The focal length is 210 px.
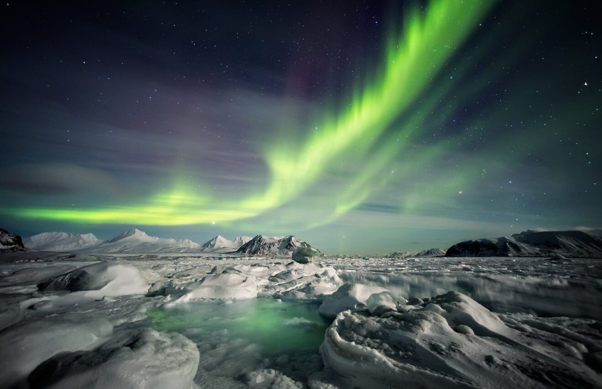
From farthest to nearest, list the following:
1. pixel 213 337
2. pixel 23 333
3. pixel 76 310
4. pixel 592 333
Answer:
pixel 76 310 → pixel 213 337 → pixel 592 333 → pixel 23 333

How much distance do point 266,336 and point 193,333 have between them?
202cm

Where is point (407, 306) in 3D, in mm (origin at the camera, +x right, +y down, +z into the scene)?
(2578, 2721, 5199)

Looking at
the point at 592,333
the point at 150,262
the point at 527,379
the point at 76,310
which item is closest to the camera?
the point at 527,379

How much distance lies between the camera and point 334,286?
38.5 feet

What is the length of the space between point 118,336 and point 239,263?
126ft

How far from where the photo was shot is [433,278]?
955 cm

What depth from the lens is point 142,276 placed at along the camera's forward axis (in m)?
11.7

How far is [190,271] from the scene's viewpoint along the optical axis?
15.1 meters

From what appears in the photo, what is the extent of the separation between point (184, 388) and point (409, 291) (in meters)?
9.21

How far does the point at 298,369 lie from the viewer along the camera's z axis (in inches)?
158

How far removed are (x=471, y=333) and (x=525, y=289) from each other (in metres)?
5.06

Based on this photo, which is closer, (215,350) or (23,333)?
(23,333)

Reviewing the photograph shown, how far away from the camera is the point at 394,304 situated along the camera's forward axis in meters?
5.92

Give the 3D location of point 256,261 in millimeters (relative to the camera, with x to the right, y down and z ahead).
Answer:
(-10361, 15836, 50562)

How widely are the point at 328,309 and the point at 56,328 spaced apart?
6.76m

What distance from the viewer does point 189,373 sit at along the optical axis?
3.31m

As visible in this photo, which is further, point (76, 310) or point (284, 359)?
point (76, 310)

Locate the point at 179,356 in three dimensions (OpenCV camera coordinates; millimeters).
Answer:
(-1937, 2593, 3436)

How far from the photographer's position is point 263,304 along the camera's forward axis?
916 centimetres

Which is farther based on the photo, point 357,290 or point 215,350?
point 357,290

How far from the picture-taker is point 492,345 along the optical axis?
340 centimetres

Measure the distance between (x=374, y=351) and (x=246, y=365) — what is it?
8.32 feet
